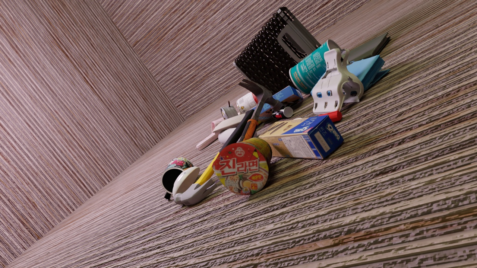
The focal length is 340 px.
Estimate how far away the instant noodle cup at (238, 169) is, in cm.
66.8
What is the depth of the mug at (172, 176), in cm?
99.9
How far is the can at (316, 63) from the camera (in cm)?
102.1
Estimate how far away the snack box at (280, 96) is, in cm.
104.9
